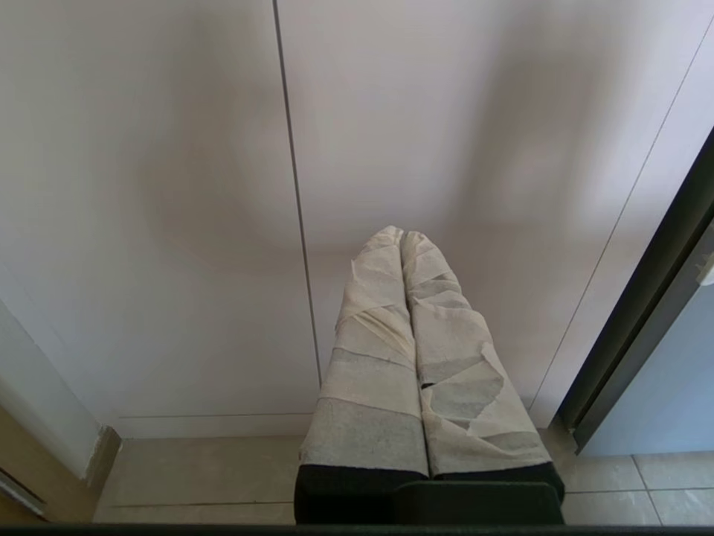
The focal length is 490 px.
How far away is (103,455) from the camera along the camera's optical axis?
3.386 feet

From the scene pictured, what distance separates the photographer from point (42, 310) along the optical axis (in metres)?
0.785

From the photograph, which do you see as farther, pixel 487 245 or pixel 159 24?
pixel 487 245

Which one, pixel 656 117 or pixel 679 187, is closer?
pixel 656 117

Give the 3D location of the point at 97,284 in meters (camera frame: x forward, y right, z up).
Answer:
(0.754, -0.400, -0.024)

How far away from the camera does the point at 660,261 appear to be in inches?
30.78

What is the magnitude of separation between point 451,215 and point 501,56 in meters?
0.223

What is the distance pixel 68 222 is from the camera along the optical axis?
26.27 inches

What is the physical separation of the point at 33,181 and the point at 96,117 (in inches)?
5.43

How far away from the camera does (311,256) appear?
73.9 centimetres

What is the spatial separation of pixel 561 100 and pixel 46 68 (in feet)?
1.890

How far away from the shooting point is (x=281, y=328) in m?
0.856

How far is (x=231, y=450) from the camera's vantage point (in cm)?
110.4

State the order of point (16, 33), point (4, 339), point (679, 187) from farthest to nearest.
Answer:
point (4, 339) > point (679, 187) > point (16, 33)

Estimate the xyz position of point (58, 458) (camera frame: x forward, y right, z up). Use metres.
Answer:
(0.900, -0.553, -0.353)

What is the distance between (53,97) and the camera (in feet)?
1.794

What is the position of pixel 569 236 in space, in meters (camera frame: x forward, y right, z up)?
(0.735, 0.318, 0.048)

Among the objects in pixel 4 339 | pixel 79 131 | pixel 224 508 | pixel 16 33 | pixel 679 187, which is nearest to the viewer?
pixel 16 33

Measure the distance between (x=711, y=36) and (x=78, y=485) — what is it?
1217 mm

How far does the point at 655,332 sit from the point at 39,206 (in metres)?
0.946

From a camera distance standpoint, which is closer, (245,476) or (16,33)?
(16,33)

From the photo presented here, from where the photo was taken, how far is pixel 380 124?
0.590 m

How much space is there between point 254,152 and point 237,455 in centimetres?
75.7
